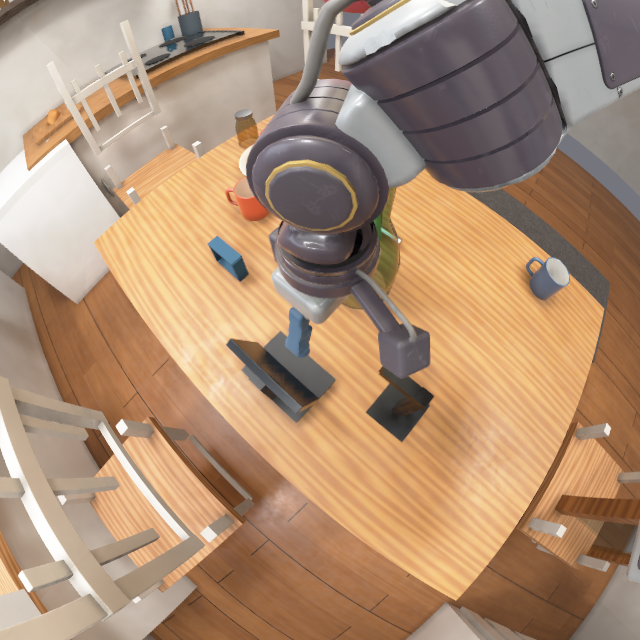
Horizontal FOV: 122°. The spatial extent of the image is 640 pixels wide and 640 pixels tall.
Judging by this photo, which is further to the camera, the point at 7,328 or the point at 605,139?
the point at 605,139

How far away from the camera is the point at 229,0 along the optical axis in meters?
1.532

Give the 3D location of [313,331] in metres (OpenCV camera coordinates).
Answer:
(-0.014, 0.025, 0.661)

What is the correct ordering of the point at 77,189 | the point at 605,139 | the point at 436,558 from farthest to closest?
the point at 605,139 > the point at 77,189 > the point at 436,558

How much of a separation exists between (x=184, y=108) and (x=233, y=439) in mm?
1983

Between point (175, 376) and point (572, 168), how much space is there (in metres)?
4.175

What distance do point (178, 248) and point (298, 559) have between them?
135.8cm

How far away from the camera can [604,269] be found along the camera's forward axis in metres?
1.671

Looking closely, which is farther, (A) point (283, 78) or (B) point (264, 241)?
(A) point (283, 78)

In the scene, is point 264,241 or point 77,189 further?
point 77,189

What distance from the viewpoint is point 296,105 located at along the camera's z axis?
9.9 cm

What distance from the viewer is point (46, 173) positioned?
36.50 inches

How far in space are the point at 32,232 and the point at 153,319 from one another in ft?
4.202

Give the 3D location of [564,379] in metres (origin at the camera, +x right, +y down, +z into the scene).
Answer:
(0.648, 0.158, 0.598)

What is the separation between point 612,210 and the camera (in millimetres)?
1989

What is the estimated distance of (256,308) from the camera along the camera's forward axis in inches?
26.95

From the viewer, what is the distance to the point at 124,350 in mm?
1457

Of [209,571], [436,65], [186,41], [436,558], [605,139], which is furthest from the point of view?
[605,139]

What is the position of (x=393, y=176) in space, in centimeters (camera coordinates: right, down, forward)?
(2.8, -5.5, 10.3)

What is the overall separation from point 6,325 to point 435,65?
2302 millimetres

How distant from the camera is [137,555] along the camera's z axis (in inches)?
25.41

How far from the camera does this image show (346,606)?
37.32 inches

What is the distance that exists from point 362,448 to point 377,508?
0.132 metres
